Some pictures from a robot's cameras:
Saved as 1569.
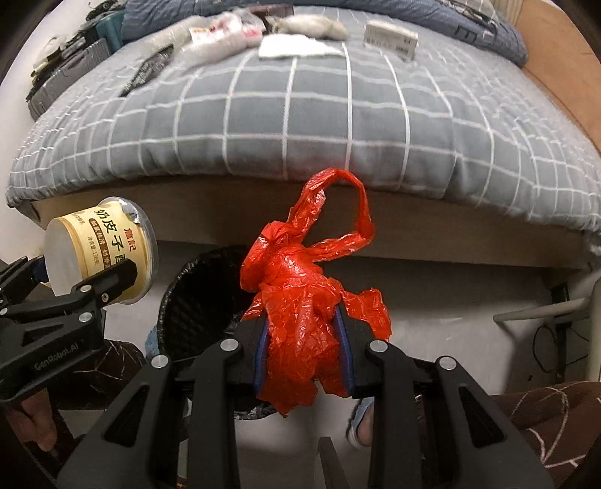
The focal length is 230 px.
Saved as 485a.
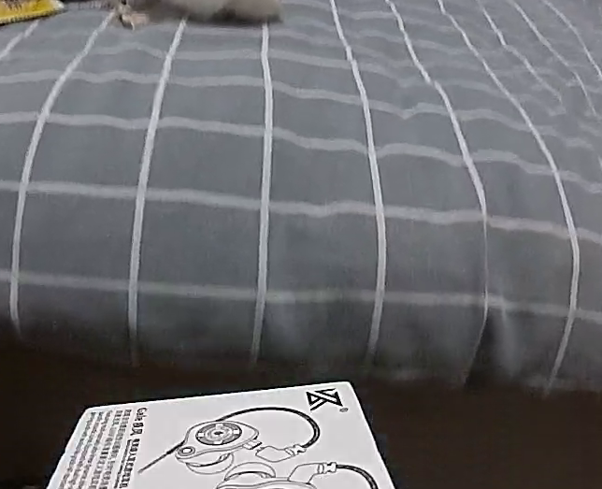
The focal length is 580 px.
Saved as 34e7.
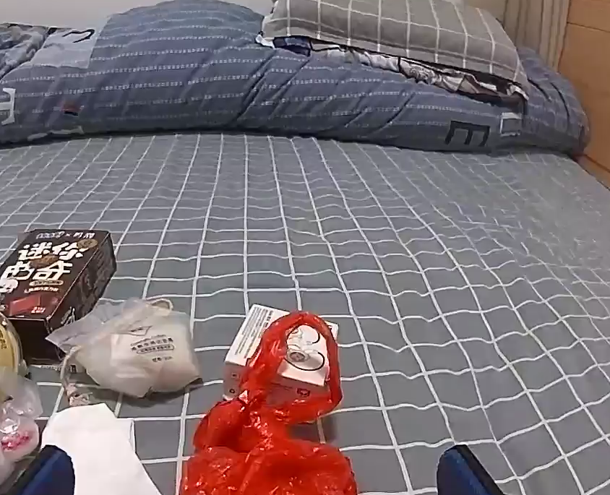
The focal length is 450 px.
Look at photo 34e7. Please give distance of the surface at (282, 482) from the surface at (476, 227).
A string stretched from the surface at (282, 482) to the surface at (476, 227) would measure 20 inches.
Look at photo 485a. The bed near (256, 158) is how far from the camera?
The bed near (256, 158) sits 9 inches from the camera.
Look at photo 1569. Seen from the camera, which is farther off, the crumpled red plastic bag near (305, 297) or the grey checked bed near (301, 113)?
Depth comparison of the crumpled red plastic bag near (305, 297) and the grey checked bed near (301, 113): the farther is the grey checked bed.
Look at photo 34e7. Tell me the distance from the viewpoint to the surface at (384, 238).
From where the picture was taken, the surface at (384, 238) is about 22 inches away.
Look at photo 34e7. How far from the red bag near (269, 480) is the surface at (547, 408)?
The Euclidean distance from the surface at (547, 408) to the red bag near (269, 480) measures 10 inches.
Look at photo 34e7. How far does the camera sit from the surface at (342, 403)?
The estimated depth of the surface at (342, 403) from the camera is 12 inches.
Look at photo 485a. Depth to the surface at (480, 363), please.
The photo places the surface at (480, 363) at a depth of 10 inches.
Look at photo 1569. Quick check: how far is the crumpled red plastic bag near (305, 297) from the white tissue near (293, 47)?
Taking depth into account, the crumpled red plastic bag near (305, 297) and the white tissue near (293, 47) are 9 inches apart.
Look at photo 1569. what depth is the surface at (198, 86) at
The range from the camera to the surface at (198, 86) is 6 inches.
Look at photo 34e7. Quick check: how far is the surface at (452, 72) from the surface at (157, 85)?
The distance of the surface at (452, 72) from the surface at (157, 85) is about 27 inches.
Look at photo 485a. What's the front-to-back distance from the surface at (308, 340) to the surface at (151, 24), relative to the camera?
The surface at (151, 24) sits deeper in the scene than the surface at (308, 340), by 4 inches.
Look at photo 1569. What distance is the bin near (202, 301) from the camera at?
Along the camera's viewing axis, the bin near (202, 301) is 16 inches out.
